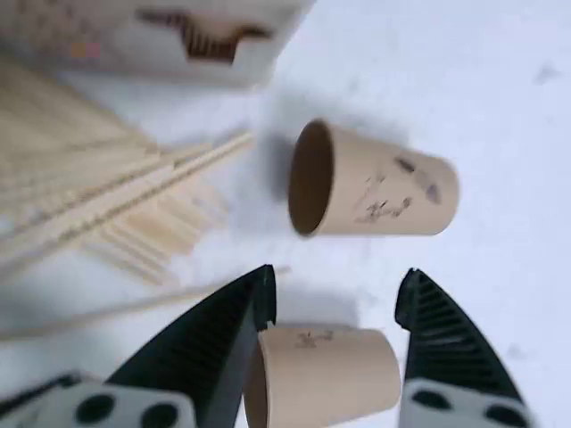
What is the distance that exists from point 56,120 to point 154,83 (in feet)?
0.200

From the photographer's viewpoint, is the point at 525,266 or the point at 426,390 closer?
the point at 426,390

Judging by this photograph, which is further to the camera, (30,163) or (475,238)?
(475,238)

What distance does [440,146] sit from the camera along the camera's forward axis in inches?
11.54

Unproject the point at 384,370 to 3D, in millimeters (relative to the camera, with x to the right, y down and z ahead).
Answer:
(64, 99, 249)

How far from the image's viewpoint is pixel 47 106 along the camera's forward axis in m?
0.238

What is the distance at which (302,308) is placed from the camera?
0.289 meters

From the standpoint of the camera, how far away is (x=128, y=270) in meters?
0.260

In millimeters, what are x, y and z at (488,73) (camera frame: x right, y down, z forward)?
(150, -97, 294)

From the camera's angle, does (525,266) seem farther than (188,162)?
Yes

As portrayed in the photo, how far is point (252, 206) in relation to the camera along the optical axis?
271 mm

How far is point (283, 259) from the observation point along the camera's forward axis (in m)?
0.281

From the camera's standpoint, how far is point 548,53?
0.301m

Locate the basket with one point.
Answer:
(161, 36)

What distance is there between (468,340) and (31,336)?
26.3 cm

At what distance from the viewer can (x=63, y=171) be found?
24.5 cm

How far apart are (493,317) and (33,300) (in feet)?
1.091

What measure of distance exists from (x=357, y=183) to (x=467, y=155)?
139 millimetres
